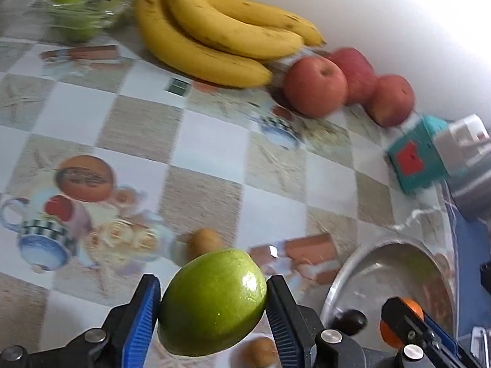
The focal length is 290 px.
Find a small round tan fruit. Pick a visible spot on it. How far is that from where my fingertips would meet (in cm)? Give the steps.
Where the fingertips would meet: at (208, 280), depth ≈ 13.1 cm
Small round tan fruit: at (205, 240), depth ≈ 20.5 cm
Forward = object depth − fingertip depth = 20.5 − 13.1 = 7.4 cm
Right of the fingertips ≈ -0.2 cm
Down from the fingertips ≈ -1.0 cm
Straight-line distance = √(forward² + right² + down²) = √(7.4² + (-0.2)² + (-1.0)²) = 7.5 cm
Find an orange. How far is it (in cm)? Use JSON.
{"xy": [389, 337], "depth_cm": 15.4}
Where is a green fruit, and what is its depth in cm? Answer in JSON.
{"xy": [213, 303], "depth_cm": 9.9}
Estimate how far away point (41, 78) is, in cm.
23.7
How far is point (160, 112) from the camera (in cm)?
25.6
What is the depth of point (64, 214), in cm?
20.6
